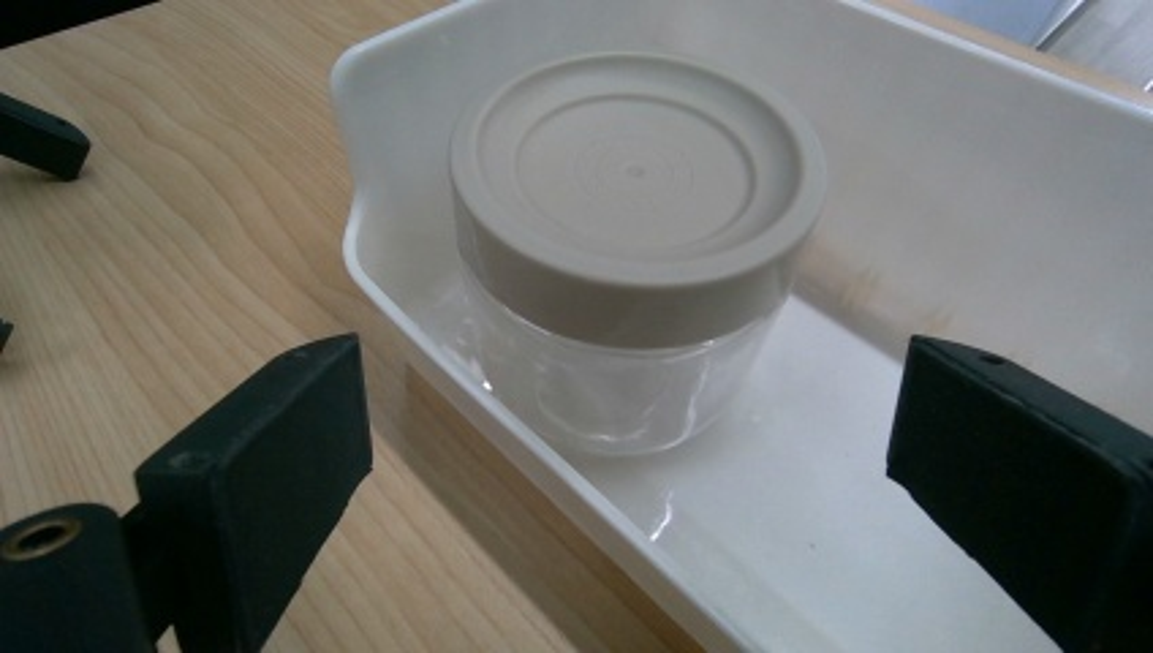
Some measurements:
how wide the round white plastic lid is?
About 7.0 centimeters.
Quick one: the tray or the round white plastic lid, which is farther out from the camera?
The tray.
